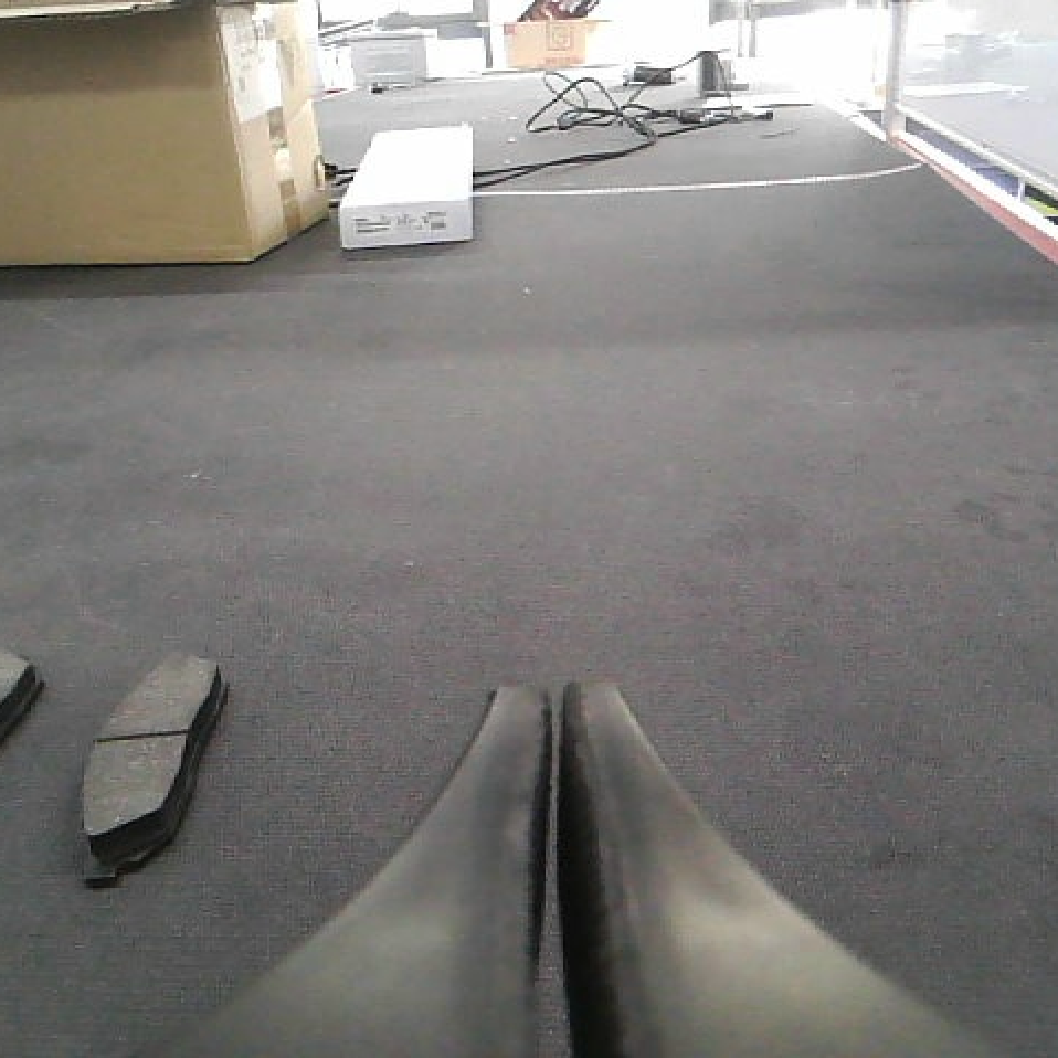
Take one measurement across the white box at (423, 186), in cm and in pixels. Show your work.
True size ~ 14.0 cm
Opposite edges: (348, 191), (471, 183)
Size in the image = sqrt((471 - 348)**2 + (191 - 183)**2) = 123 px
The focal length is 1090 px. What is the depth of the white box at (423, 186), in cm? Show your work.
Depth = focal length * true size / size in the image = 1090 * 14.0 / 123 = 124.1 cm
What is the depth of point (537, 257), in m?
1.105
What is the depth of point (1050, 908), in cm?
32.3
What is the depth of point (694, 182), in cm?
144.5
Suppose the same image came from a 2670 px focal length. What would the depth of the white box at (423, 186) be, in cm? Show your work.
Depth = focal length * true size / size in the image = 2670 * 14.0 / 123 = 303.9 cm
